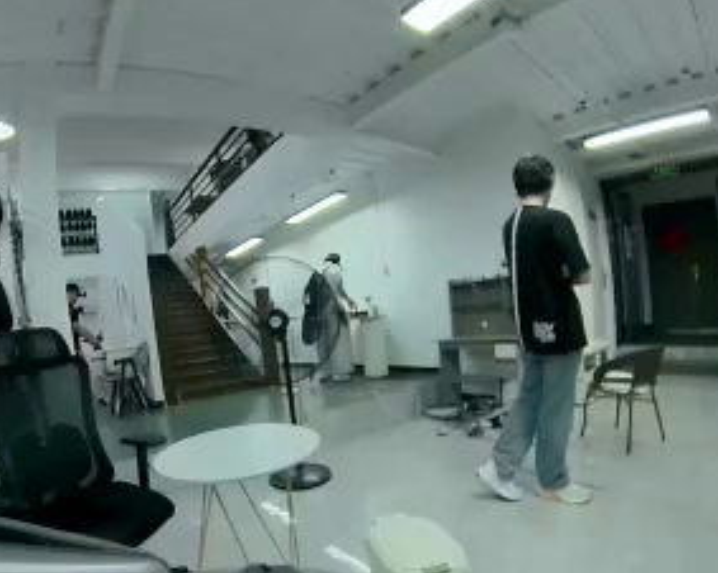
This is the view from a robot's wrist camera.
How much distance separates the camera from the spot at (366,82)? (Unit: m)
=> 3.080 m
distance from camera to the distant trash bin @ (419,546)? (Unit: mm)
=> 833 mm
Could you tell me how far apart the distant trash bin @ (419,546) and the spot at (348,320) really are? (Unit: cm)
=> 393.3 cm
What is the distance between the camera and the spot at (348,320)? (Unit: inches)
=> 186.9 in
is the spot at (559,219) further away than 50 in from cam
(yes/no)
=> yes
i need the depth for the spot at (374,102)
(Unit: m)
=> 3.134 m
